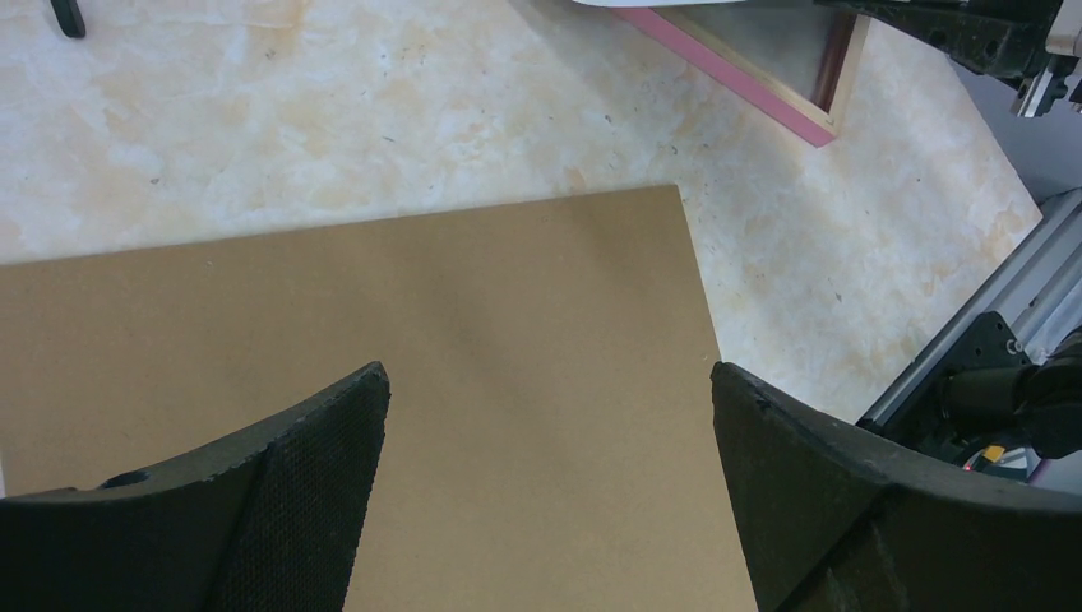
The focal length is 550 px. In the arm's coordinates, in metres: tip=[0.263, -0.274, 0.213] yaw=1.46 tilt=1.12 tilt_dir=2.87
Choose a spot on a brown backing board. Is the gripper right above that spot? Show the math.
Brown backing board: pixel (523, 306)
Going straight down, the gripper lands at: (447, 406)
Error right in the picture ≈ 0.045 m
Error up in the picture ≈ 0.063 m
Picture right, in the arm's axes = (cos(yaw), sin(yaw)) = (cos(1.46), sin(1.46)) = (0.111, 0.994)
Picture up, in the arm's axes = (-sin(yaw), cos(yaw)) = (-0.994, 0.111)
Move = error right * picture right + error up * picture up = 0.045 * (0.111, 0.994) + 0.063 * (-0.994, 0.111) = (-0.058, 0.052) m
Goal = tip + move = (0.263, -0.274) + (-0.058, 0.052) = (0.205, -0.222) m
Distance to move = sqrt((-0.058)^2 + 0.052^2) = 0.078 m
Lined up (within 0.02 m)? 0.078 >= 0.02, so no
